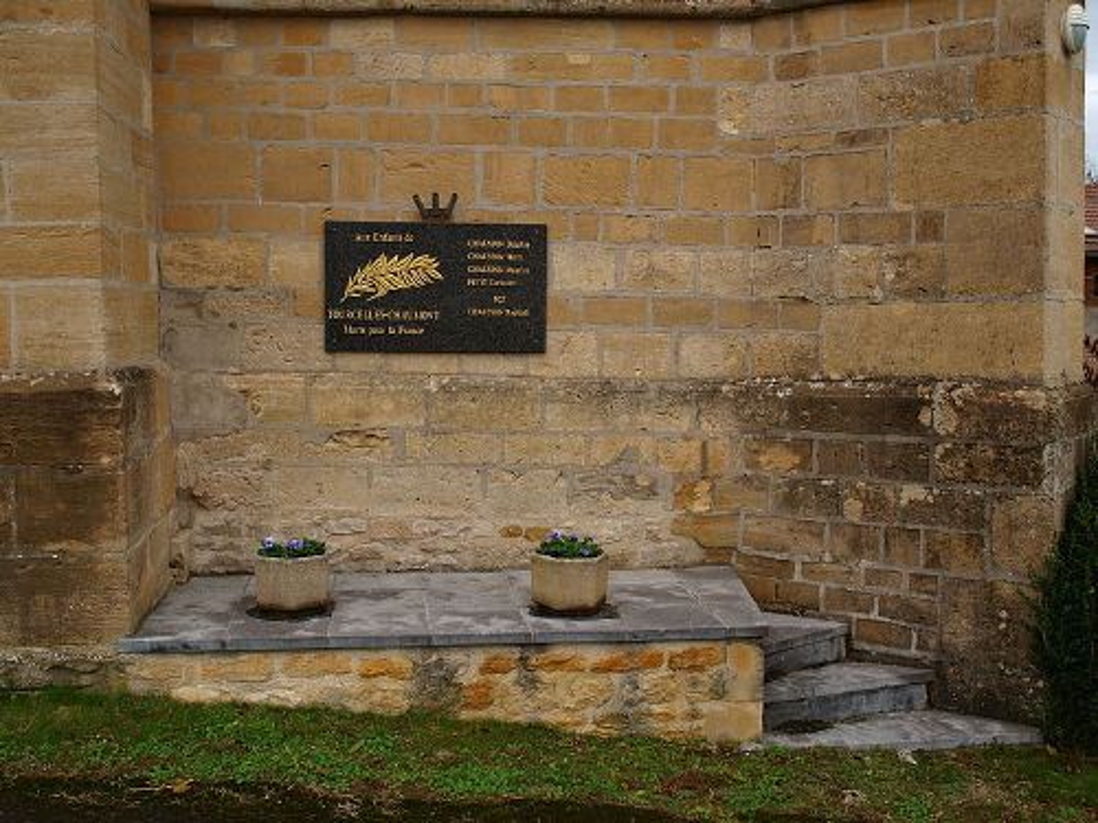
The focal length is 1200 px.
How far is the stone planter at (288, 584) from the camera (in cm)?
574.2
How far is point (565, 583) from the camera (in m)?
5.770
